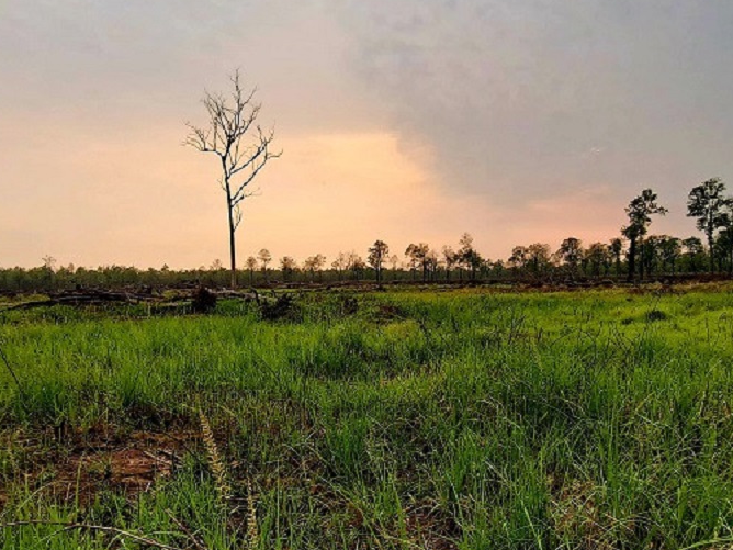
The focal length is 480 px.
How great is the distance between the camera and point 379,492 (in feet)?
9.58

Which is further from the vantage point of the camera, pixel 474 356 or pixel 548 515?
pixel 474 356

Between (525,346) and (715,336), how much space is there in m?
4.68

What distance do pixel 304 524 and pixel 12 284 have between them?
74.9 meters

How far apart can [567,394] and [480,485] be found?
5.57ft

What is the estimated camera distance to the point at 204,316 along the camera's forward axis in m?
12.0

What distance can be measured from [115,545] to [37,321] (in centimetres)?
1109

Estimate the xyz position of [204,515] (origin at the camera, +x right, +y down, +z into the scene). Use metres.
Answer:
(-0.89, 1.30, 2.63)

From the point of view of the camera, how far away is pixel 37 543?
84.9 inches

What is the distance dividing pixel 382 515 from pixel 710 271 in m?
98.7

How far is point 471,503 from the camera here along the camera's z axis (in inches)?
108

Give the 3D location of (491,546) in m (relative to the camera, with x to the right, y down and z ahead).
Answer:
(0.56, 1.23, 2.30)

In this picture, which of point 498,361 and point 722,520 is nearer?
point 722,520

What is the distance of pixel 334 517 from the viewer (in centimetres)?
267

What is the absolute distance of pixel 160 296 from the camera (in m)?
18.0

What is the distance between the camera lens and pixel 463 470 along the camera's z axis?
306 cm

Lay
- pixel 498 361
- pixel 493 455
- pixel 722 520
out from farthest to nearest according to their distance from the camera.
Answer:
pixel 498 361, pixel 493 455, pixel 722 520

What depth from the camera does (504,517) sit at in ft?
7.90

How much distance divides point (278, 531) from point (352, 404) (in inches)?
80.5

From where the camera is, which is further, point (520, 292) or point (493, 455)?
point (520, 292)

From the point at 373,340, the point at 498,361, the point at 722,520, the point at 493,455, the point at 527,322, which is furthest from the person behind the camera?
the point at 527,322

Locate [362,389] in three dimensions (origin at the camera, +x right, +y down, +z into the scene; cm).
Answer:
(-6, 114, 488)

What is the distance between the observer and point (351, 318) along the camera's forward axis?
10902 millimetres
